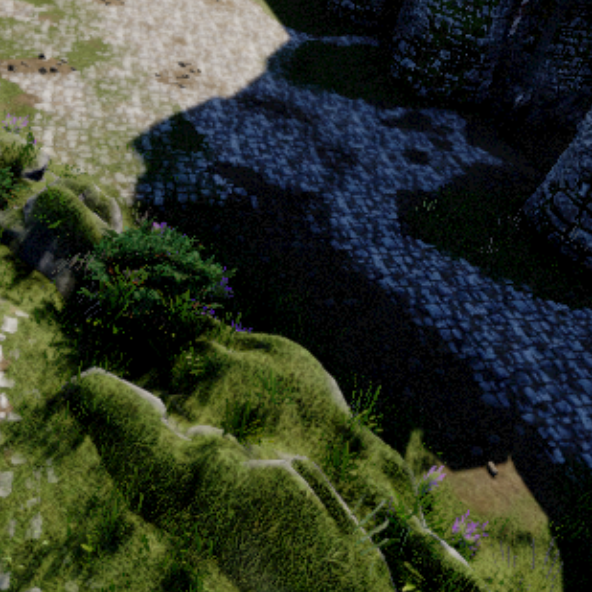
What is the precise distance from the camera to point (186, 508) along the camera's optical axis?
25.8ft

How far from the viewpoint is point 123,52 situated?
22.4m

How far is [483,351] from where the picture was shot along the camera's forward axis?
1503 centimetres

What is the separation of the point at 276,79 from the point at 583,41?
13049 mm

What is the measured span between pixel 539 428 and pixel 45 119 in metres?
15.7

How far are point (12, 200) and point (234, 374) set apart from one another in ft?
19.5

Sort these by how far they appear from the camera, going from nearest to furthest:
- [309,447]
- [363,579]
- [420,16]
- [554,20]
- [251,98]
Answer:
1. [363,579]
2. [309,447]
3. [251,98]
4. [554,20]
5. [420,16]

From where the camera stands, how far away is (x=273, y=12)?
30.0 m

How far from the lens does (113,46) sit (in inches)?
891

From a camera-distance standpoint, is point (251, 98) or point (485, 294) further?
point (251, 98)

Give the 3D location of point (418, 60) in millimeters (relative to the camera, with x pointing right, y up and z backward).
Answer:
(5278, 10303, -26145)

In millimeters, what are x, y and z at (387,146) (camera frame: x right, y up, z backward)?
(3317, 5525, -22148)

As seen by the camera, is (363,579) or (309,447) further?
(309,447)

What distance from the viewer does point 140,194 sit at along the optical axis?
53.6 feet

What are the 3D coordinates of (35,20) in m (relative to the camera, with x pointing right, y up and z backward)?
(-10.18, 10.81, -22.93)

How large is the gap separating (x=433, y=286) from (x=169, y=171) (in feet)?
26.3

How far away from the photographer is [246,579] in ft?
24.6

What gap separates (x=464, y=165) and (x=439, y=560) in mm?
16960

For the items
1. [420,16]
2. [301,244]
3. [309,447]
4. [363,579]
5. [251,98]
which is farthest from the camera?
[420,16]

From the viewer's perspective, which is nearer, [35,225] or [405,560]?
[405,560]

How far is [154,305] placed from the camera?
34.1ft

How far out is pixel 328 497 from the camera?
26.4 ft

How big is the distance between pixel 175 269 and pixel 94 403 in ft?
9.50
